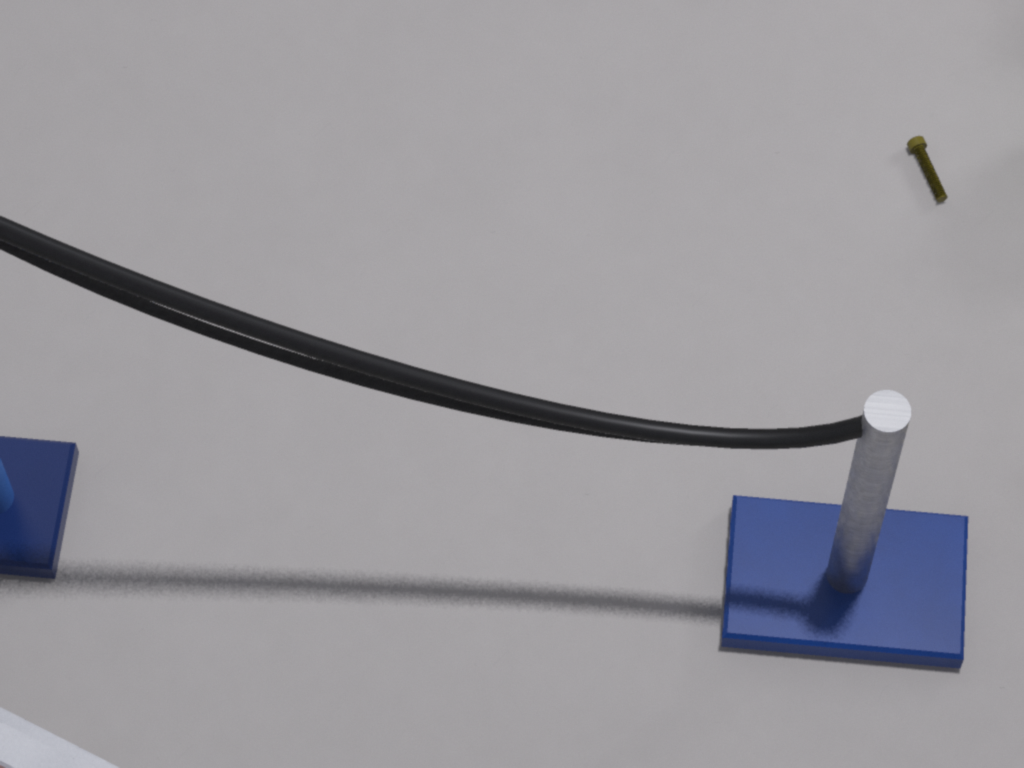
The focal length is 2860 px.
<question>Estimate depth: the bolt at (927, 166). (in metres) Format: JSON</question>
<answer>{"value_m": 1.43}</answer>
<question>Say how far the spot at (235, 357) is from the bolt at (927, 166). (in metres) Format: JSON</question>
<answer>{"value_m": 0.36}</answer>
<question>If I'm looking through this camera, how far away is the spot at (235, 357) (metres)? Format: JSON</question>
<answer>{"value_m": 1.39}</answer>
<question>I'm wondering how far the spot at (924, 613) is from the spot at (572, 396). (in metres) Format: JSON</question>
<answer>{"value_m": 0.20}</answer>
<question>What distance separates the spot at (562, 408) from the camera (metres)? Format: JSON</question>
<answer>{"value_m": 1.20}</answer>
